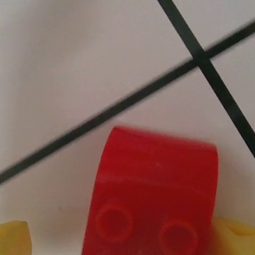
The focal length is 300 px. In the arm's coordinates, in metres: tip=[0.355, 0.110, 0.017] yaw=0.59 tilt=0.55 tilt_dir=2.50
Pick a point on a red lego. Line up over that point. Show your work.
Red lego: at (149, 223)
Where the gripper would land: (113, 236)
Error right in the image ≈ 0.013 m
Error up in the image ≈ 0.008 m
Image right, in the arm's axes = (cos(yaw), sin(yaw)) = (cos(0.59), sin(0.59)) = (0.831, 0.556)
Image up, in the arm's axes = (-sin(yaw), cos(yaw)) = (-0.556, 0.831)
Move = error right · image right + error up · image up = 0.013 · (0.831, 0.556) + 0.008 · (-0.556, 0.831) = (0.006, 0.014) m
Target = tip + move = (0.355, 0.110) + (0.006, 0.014) = (0.361, 0.124) m
Distance to move = √(0.006² + 0.014²) = 0.015 m
Lined up already (within 0.02 m)? 0.015 < 0.02, so yes
